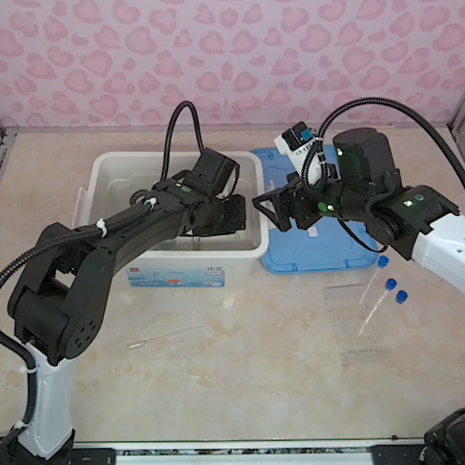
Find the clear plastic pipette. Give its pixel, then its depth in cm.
(135, 344), 88.0 cm
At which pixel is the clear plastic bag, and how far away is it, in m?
(355, 351), 0.843 m
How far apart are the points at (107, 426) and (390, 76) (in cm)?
95.7
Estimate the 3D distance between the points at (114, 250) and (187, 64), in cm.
67.1
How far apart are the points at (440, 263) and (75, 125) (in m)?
0.961
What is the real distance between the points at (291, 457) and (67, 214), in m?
0.643
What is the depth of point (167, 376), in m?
0.848
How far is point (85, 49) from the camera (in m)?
1.087
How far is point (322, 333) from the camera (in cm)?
89.4
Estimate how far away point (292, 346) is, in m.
0.881
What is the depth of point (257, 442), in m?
0.775
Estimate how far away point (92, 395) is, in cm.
83.4
